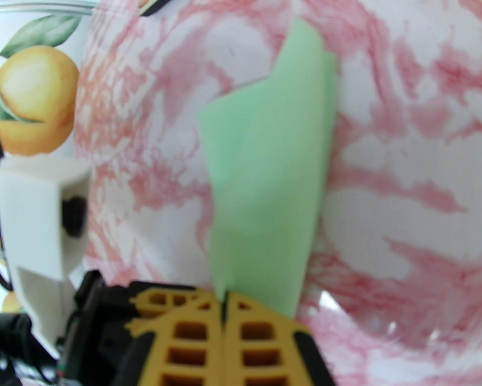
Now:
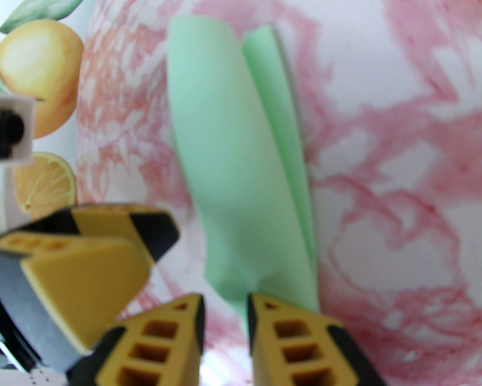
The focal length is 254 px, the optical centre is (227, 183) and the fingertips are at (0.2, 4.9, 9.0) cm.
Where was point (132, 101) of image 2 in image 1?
[122, 129]
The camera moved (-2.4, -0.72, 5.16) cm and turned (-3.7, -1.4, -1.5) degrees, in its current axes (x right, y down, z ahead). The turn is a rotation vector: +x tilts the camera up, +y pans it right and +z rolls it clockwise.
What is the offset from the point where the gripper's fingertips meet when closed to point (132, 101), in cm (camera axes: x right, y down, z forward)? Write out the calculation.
Match in image 1: (122, 129)
Lens distortion: small
Corrected for the turn = (122, 129) rotated by (3.7, 1.4, 1.5) degrees = (129, 110)
Disparity in y = 110 - 101 = 9 px, too small to triangulate
Depth by eye ≈ 18.1 cm
Right of the camera ≈ -7.5 cm
Down from the camera ≈ -6.5 cm
Offset = (right, down, depth) - fingertips = (-7.5, -6.5, 18.1) - (0.2, 4.9, 9.0) = (-7.7, -11.4, 9.1) cm
Between the fingers? no
